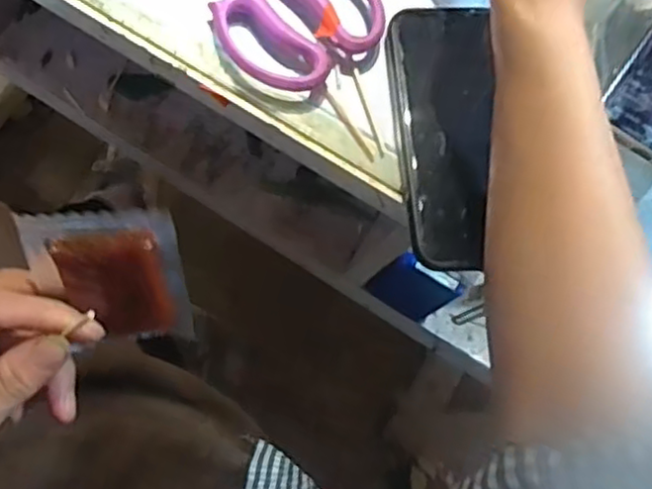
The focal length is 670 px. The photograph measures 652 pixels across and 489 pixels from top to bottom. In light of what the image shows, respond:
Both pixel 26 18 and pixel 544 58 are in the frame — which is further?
pixel 26 18

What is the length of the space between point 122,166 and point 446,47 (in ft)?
1.803

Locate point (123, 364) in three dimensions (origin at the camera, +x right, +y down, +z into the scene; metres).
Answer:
(-0.164, 0.097, 0.522)

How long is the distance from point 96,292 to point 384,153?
205 mm

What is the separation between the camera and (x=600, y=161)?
0.317m

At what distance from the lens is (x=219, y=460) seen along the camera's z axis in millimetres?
523

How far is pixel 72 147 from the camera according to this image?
120.2 cm

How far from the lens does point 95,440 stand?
1.620ft

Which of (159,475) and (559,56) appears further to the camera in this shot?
(159,475)

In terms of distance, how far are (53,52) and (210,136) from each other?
0.519 feet

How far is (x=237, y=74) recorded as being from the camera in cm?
39.7

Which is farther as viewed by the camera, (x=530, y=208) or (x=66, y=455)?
(x=66, y=455)

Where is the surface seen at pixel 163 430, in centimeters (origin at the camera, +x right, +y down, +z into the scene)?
(-12.9, 14.6, 51.6)

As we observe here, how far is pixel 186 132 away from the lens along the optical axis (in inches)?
21.76

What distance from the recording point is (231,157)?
559 mm

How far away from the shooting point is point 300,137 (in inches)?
15.71

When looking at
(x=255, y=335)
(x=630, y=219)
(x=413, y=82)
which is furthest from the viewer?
(x=255, y=335)

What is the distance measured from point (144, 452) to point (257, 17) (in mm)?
335

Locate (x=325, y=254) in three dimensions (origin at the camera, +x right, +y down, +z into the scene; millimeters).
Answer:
(-4, 8, 560)

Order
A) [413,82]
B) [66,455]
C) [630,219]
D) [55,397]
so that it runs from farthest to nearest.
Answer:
[66,455], [413,82], [630,219], [55,397]

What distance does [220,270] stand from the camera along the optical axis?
1.062m

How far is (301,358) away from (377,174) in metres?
0.727

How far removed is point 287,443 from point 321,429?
0.058 m
